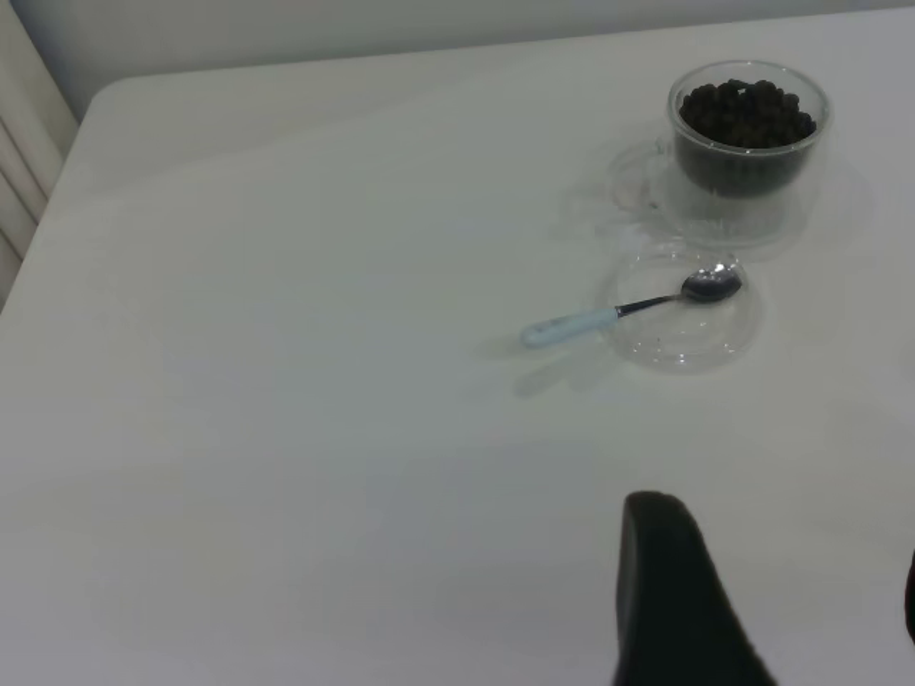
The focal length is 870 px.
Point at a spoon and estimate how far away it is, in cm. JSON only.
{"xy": [712, 285], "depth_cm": 49.8}
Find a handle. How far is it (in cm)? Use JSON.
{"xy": [551, 332], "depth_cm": 47.9}
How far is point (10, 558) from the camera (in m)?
0.428
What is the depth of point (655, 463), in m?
0.433
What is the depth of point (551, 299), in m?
0.507
